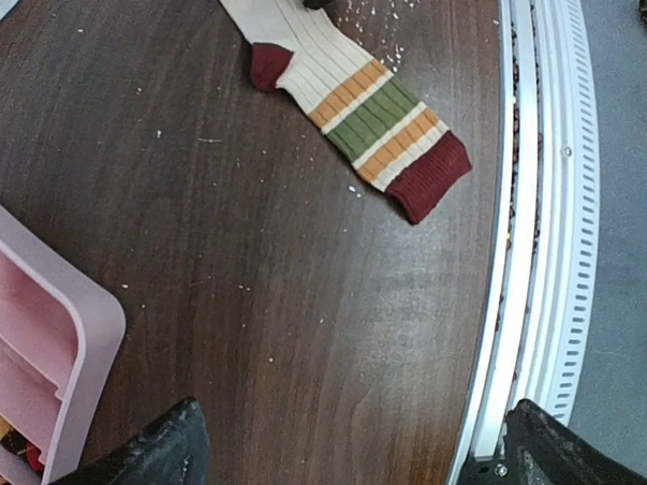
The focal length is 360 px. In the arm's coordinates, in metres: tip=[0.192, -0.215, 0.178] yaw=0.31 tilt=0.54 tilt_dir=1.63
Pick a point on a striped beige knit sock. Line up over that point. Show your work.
Striped beige knit sock: at (401, 149)
Spot straight below the gripper: (321, 331)
Error right in the image ≈ 0.061 m
Error up in the image ≈ 0.141 m
Image right, in the arm's axes = (cos(yaw), sin(yaw)) = (cos(0.31), sin(0.31)) = (0.952, 0.305)
Image up, in the arm's axes = (-sin(yaw), cos(yaw)) = (-0.305, 0.952)
Move = error right × image right + error up × image up = 0.061 × (0.952, 0.305) + 0.141 × (-0.305, 0.952) = (0.015, 0.153) m
New position = tip + move = (0.192, -0.215) + (0.015, 0.153) = (0.207, -0.062) m
Distance to move = √(0.015² + 0.153²) = 0.154 m
Already lined up (within 0.02 m)? 0.154 ≥ 0.02, so no
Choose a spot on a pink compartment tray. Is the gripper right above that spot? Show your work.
Pink compartment tray: at (60, 323)
Spot straight below the gripper: (321, 331)
Error right in the image ≈ -0.217 m
Error up in the image ≈ -0.004 m
Image right, in the arm's axes = (cos(yaw), sin(yaw)) = (cos(0.31), sin(0.31)) = (0.952, 0.305)
Image up, in the arm's axes = (-sin(yaw), cos(yaw)) = (-0.305, 0.952)
Move = error right × image right + error up × image up = -0.217 × (0.952, 0.305) + (-0.004) × (-0.305, 0.952) = (-0.205, -0.070) m
New position = tip + move = (0.192, -0.215) + (-0.205, -0.070) = (-0.013, -0.285) m
Distance to move = √((-0.205)² + (-0.070)²) = 0.217 m
Lined up (within 0.02 m)? 0.217 ≥ 0.02, so no
